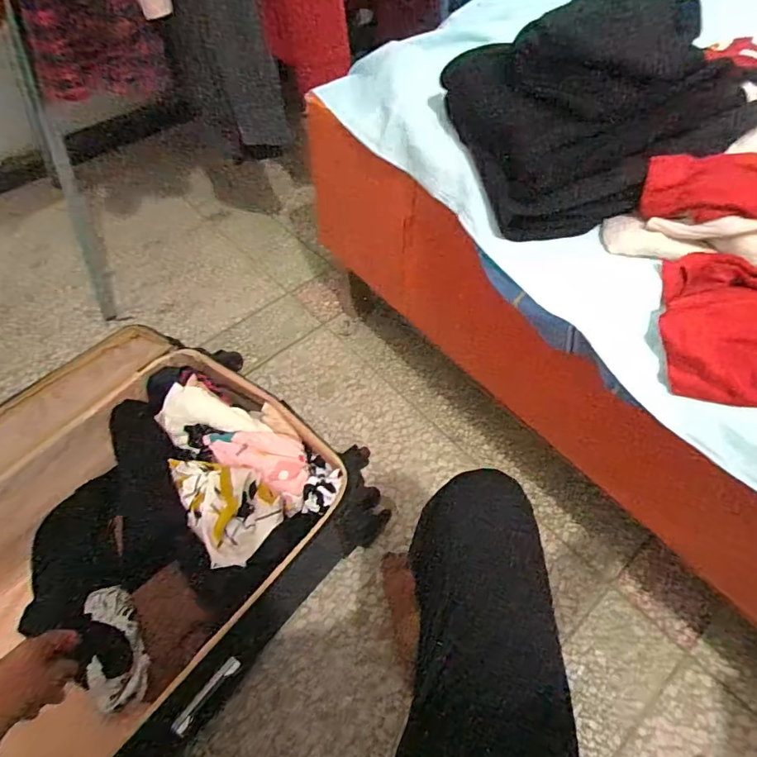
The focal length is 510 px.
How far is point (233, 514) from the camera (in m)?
0.767
